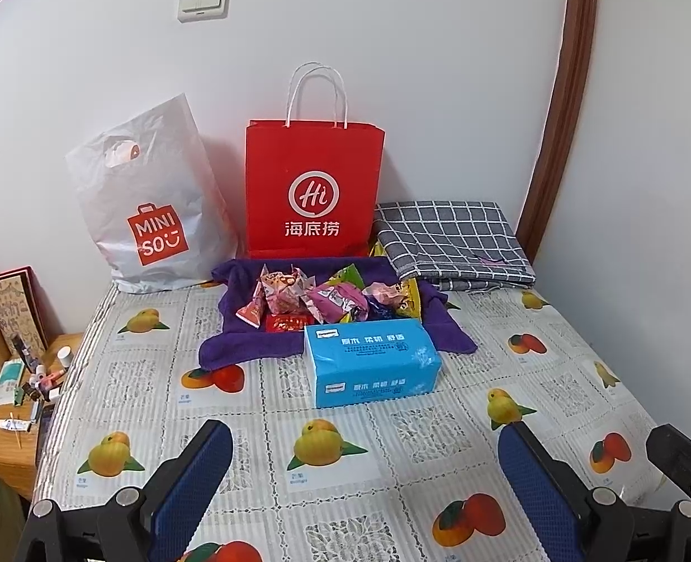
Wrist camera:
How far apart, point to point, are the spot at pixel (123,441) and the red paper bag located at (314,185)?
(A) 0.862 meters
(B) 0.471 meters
B
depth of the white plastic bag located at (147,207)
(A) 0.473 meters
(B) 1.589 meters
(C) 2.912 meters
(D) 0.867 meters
A
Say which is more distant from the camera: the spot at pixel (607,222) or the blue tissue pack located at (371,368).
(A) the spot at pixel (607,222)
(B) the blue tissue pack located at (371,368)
A
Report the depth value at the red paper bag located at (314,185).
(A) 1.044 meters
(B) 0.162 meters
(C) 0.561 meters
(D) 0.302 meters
C
